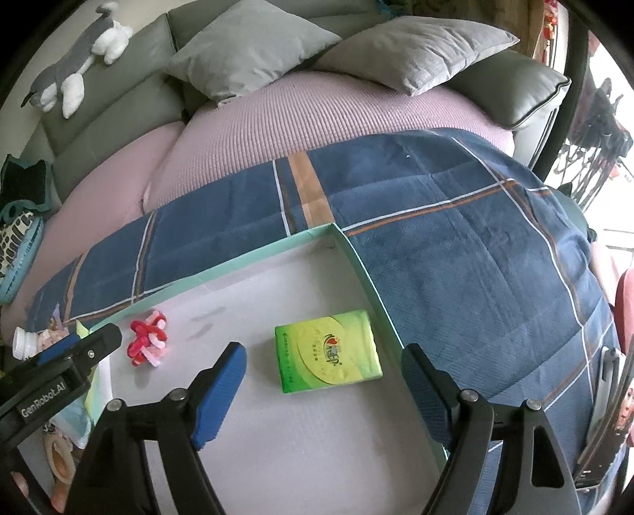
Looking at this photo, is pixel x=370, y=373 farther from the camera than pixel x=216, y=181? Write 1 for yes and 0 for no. 0
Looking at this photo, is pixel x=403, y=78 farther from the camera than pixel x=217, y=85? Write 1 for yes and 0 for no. 0
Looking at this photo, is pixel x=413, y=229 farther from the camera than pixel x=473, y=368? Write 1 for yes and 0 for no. 1
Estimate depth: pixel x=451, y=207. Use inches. Around 8.2 inches.
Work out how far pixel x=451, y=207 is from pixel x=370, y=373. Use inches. Straight line: 6.9 inches.
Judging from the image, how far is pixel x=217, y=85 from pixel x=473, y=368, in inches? Roughly 28.9 inches in a straight line.
